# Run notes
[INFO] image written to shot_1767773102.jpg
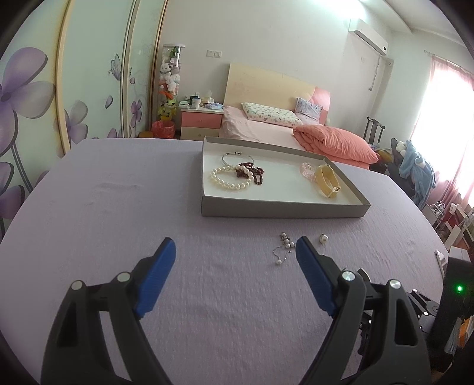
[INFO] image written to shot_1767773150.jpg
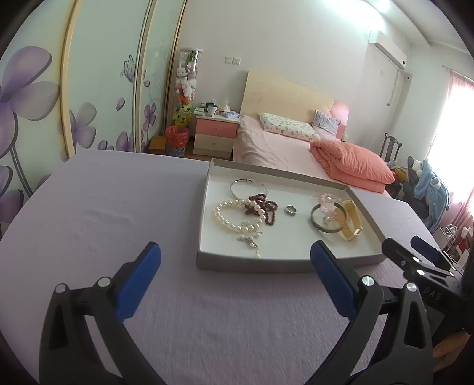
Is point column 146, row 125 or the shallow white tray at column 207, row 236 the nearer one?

the shallow white tray at column 207, row 236

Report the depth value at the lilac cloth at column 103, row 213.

217 mm

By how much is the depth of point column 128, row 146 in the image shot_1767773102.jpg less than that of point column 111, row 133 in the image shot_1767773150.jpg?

534 mm

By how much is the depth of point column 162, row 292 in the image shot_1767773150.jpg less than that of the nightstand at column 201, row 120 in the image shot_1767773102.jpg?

1684 mm

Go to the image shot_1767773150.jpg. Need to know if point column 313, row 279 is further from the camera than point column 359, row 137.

no

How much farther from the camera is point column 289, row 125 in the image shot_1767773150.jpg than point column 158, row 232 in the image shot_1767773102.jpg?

1586 mm

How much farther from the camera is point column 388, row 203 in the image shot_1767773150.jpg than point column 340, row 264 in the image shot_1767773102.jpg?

243 mm

